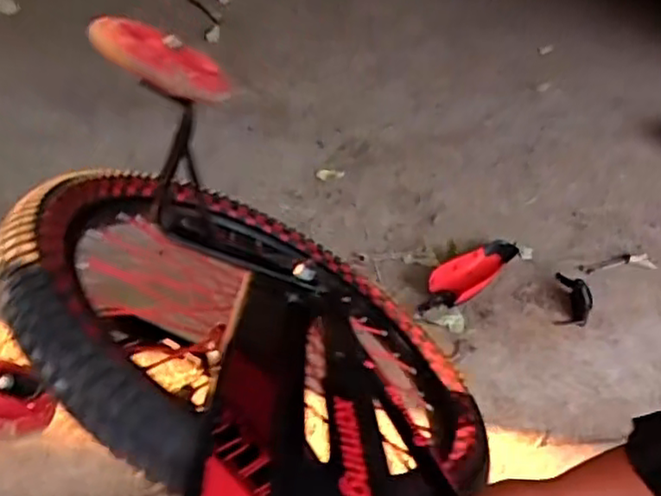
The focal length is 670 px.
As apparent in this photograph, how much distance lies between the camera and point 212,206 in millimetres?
818

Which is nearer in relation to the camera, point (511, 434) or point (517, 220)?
point (511, 434)

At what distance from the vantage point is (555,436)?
1.012 meters

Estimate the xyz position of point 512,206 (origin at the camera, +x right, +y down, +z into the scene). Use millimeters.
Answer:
(411, -92, 1501)

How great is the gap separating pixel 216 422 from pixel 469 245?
3.448 ft

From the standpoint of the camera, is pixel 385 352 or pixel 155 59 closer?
pixel 155 59

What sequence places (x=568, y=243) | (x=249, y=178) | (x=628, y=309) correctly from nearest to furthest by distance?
(x=628, y=309) → (x=568, y=243) → (x=249, y=178)

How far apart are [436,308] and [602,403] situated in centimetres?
32.2

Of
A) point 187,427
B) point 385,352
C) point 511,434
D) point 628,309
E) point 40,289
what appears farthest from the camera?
point 628,309

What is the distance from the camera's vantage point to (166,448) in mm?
425

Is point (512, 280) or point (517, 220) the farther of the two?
point (517, 220)

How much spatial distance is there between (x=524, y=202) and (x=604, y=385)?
511 millimetres

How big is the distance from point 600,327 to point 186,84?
96.8 centimetres

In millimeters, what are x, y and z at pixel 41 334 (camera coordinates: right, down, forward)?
(-192, 58, 450)

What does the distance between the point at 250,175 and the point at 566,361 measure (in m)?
0.801

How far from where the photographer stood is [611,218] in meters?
1.466

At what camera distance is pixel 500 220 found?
1.474 m

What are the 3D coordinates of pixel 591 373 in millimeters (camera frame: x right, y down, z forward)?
(444, 214, 1129)

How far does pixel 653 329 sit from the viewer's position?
1206mm

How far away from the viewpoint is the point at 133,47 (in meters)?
0.475

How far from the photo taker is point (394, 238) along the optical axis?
143.6cm

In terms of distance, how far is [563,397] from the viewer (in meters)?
1.089

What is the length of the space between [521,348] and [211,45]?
1417 millimetres
